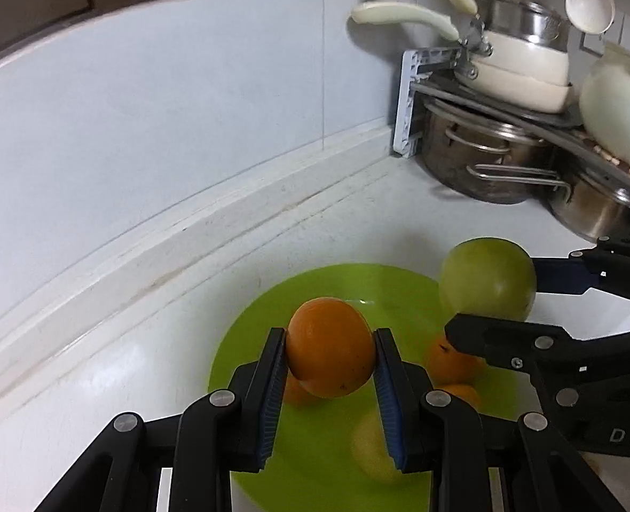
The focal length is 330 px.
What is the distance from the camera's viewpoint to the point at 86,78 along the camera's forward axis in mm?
171

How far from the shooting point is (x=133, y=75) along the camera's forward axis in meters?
0.20

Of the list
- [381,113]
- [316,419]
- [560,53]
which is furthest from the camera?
[381,113]

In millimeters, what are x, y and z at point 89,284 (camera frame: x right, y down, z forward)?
(-205, 26, 245)

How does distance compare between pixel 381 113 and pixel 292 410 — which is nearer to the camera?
pixel 292 410

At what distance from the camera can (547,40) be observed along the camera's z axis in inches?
10.06

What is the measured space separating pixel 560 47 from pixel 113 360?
601 mm

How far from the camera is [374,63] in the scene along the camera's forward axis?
14.69 inches

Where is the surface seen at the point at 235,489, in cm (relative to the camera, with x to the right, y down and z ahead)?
(-5.4, 15.4, 17.2)

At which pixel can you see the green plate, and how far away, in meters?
(247,350), 0.234 meters

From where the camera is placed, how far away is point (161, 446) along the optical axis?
6.5 centimetres

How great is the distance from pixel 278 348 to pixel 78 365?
25.1 cm

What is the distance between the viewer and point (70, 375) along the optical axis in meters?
0.22

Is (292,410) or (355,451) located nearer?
(355,451)

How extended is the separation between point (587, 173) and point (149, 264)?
0.52 meters

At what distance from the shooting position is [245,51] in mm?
254

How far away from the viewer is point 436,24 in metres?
0.29

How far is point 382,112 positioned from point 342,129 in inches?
3.32

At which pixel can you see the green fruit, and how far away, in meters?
(487, 277), 0.127 meters
